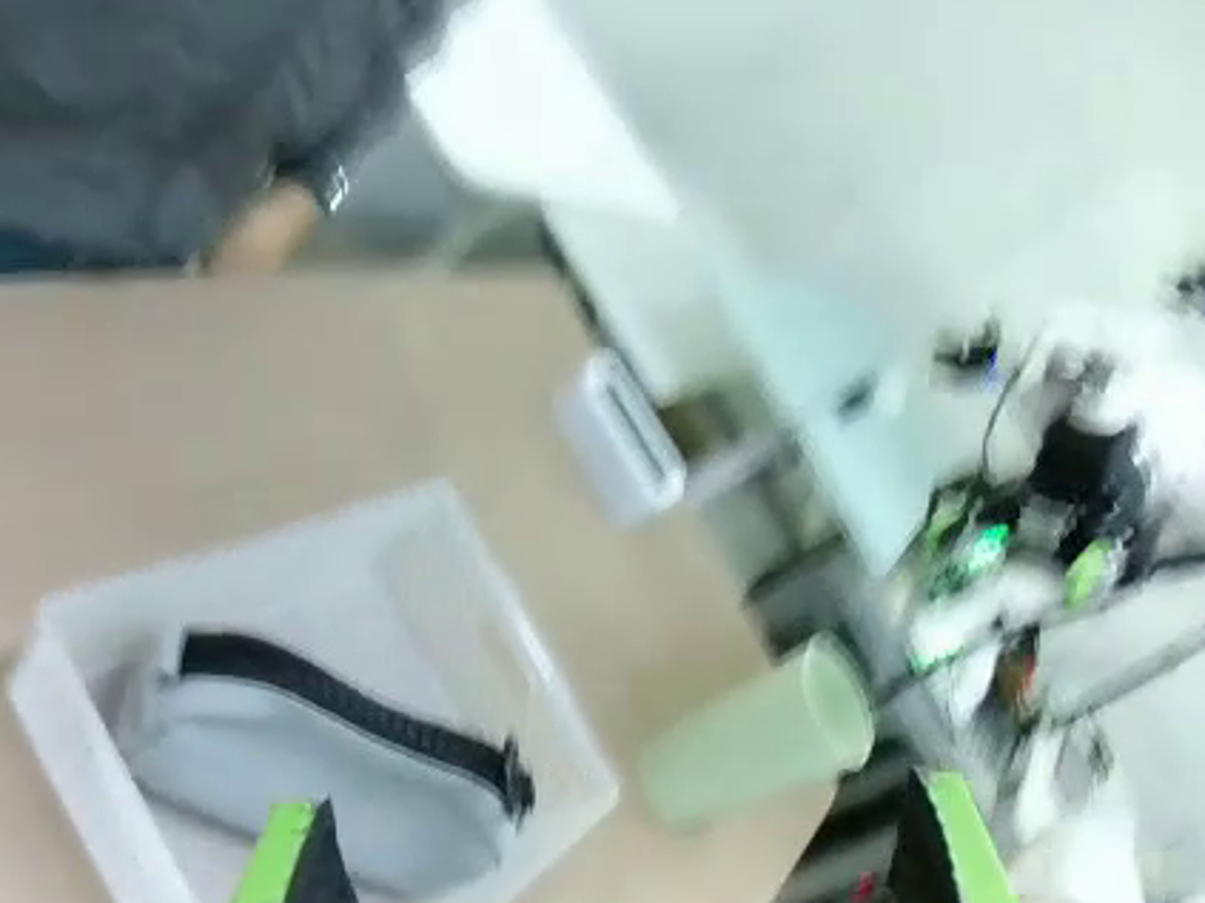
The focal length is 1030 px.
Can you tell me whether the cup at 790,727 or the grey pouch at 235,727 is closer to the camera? Pretty sure it's the grey pouch.
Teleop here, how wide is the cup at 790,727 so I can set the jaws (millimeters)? Around 79mm, I'd say.
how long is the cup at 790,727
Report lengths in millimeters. Best guess, 174mm.
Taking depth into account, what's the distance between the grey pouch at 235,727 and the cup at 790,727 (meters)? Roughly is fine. My estimate is 0.37m.
